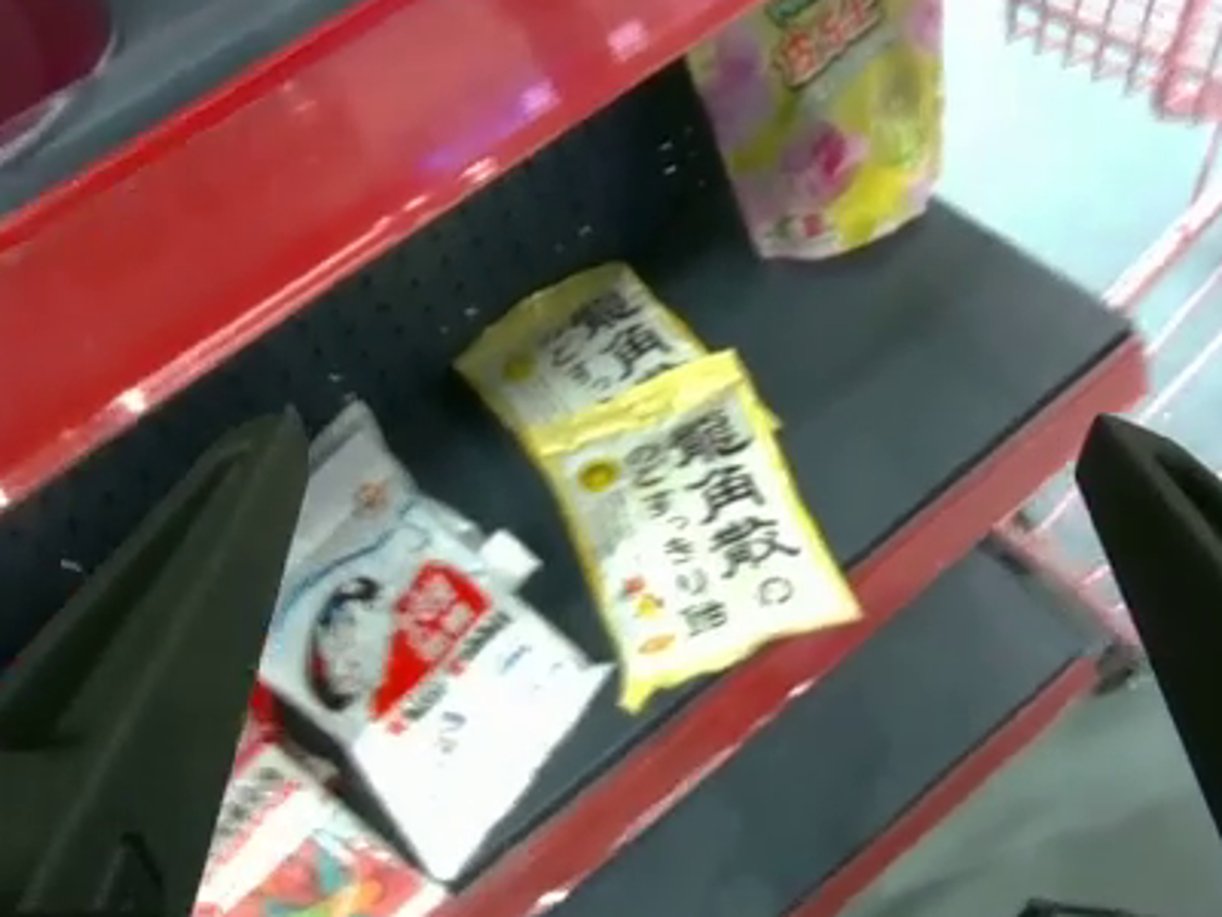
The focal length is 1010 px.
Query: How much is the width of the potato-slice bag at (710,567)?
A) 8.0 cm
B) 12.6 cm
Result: B) 12.6 cm
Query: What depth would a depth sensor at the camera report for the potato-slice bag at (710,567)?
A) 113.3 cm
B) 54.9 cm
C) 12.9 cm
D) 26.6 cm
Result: B) 54.9 cm
